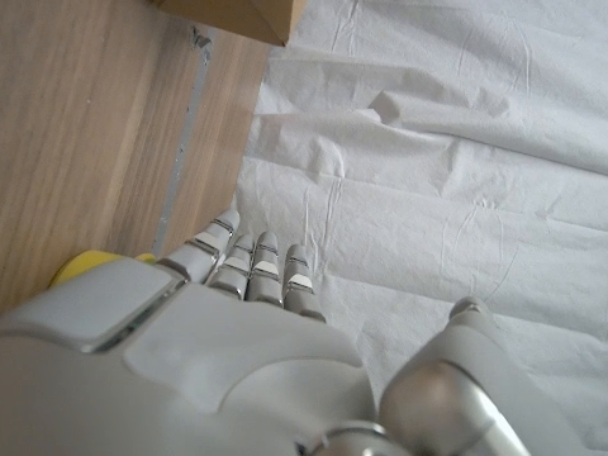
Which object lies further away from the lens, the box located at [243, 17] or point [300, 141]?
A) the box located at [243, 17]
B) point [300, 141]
B

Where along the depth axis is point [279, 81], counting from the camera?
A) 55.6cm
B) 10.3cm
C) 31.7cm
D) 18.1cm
A

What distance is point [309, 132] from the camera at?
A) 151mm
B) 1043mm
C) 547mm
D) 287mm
C

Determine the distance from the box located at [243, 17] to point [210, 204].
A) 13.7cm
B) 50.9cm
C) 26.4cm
C

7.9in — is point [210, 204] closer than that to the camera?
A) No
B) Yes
A

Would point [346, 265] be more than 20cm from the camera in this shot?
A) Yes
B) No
A

